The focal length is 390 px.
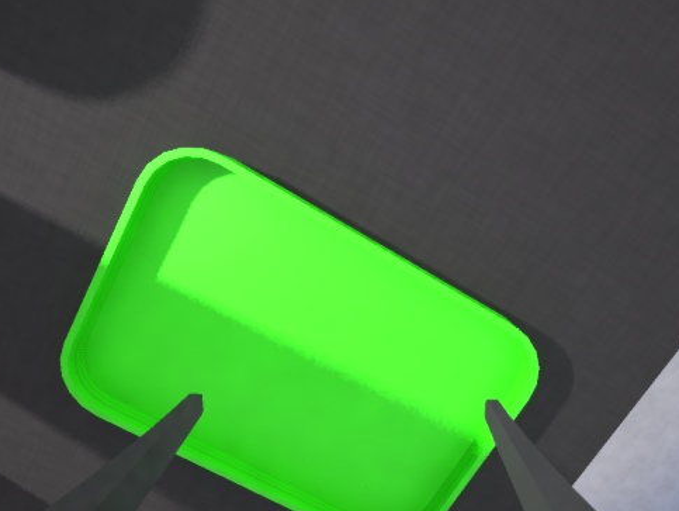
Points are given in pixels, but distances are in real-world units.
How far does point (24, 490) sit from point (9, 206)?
15.1 cm

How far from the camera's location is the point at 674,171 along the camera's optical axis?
0.168 m

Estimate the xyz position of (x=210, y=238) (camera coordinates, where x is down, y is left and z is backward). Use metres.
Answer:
(-0.007, 0.058, -0.185)

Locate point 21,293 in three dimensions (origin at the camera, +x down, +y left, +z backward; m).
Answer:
(0.019, 0.150, -0.199)

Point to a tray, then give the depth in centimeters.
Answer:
(293,351), 19.1 centimeters

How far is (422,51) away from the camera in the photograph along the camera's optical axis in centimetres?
16.9

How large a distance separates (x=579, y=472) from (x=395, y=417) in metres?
0.105

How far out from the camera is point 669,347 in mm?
180

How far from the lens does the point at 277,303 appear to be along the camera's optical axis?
18.7 centimetres

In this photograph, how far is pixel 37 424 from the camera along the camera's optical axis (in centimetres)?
21.0

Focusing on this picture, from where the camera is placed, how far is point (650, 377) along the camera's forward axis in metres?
0.183

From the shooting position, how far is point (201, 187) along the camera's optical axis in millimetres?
182

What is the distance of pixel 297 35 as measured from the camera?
0.563 feet
